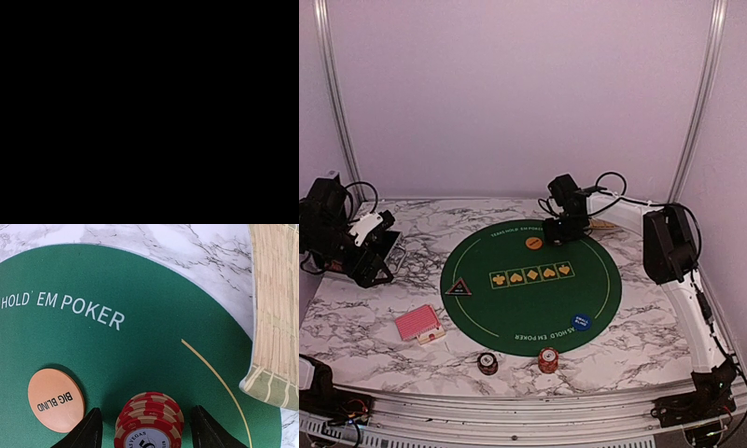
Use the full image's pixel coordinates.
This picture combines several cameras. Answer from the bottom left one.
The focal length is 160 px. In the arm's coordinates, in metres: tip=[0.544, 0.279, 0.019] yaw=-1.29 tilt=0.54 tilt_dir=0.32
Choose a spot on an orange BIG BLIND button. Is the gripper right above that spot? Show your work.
Orange BIG BLIND button: at (56, 399)
Where the gripper would land: (147, 416)
Error right in the image ≈ -0.063 m
Error up in the image ≈ 0.008 m
Image right, in the arm's axes = (cos(yaw), sin(yaw)) = (cos(-1.29), sin(-1.29)) = (0.277, -0.961)
Image up, in the arm's axes = (-sin(yaw), cos(yaw)) = (0.961, 0.277)
Move = error right * image right + error up * image up = -0.063 * (0.277, -0.961) + 0.008 * (0.961, 0.277) = (-0.010, 0.063) m
Target = tip + move = (0.544, 0.279) + (-0.010, 0.063) = (0.534, 0.342) m
Distance to move = sqrt((-0.010)^2 + 0.063^2) = 0.064 m
Lined up (within 0.02 m)? 0.064 >= 0.02, so no
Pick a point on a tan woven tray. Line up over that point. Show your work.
Tan woven tray: at (275, 317)
Where the gripper would land: (147, 416)
Error right in the image ≈ 0.079 m
Error up in the image ≈ 0.060 m
Image right, in the arm's axes = (cos(yaw), sin(yaw)) = (cos(-1.29), sin(-1.29)) = (0.277, -0.961)
Image up, in the arm's axes = (-sin(yaw), cos(yaw)) = (0.961, 0.277)
Move = error right * image right + error up * image up = 0.079 * (0.277, -0.961) + 0.060 * (0.961, 0.277) = (0.080, -0.059) m
Target = tip + move = (0.544, 0.279) + (0.080, -0.059) = (0.624, 0.220) m
Distance to move = sqrt(0.080^2 + (-0.059)^2) = 0.099 m
Lined up to begin with (within 0.02 m)? 0.099 >= 0.02, so no
